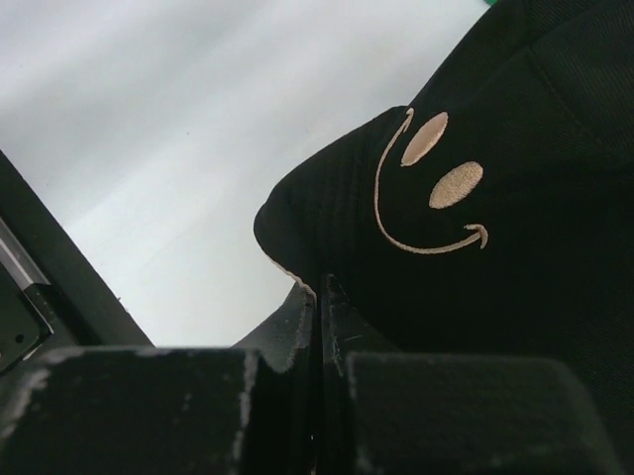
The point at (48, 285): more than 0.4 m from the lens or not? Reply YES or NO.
NO
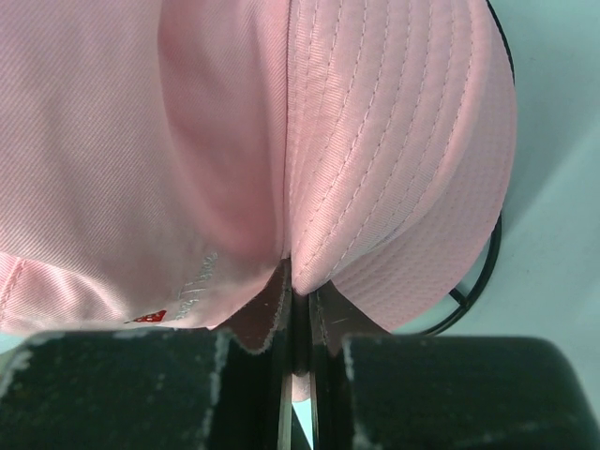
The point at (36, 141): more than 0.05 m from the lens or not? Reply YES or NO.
YES
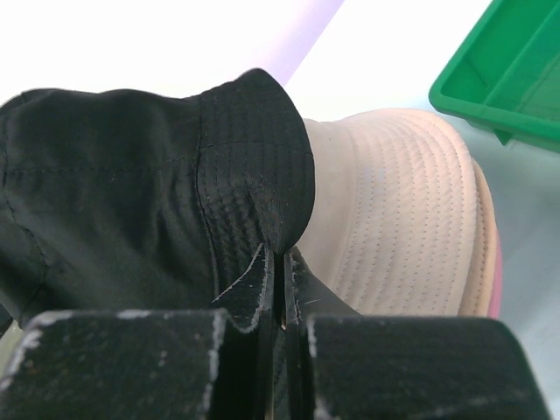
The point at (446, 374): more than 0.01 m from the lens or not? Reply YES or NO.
YES
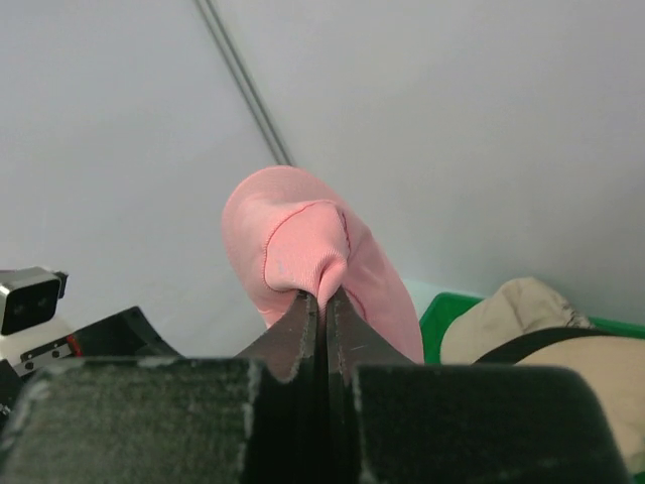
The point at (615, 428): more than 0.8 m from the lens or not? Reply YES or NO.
NO
